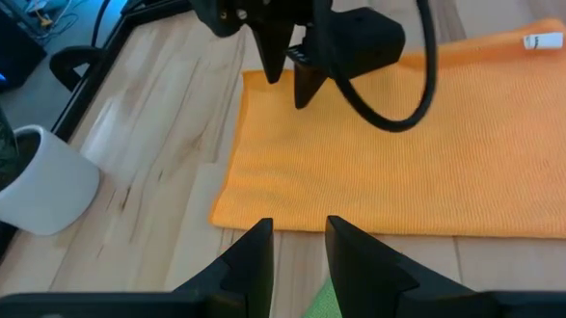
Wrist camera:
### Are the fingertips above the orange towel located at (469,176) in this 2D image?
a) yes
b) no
b

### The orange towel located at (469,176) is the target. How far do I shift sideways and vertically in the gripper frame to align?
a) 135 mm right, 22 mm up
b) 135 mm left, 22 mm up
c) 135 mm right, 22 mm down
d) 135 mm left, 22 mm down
c

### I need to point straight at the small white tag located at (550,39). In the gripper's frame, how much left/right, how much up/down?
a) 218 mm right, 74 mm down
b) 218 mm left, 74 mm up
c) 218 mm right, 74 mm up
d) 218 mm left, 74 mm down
c

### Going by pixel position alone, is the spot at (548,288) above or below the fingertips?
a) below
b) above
a

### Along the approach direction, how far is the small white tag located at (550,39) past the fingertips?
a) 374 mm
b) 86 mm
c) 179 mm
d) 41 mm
c

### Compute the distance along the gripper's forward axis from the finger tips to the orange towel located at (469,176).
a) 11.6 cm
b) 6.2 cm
a

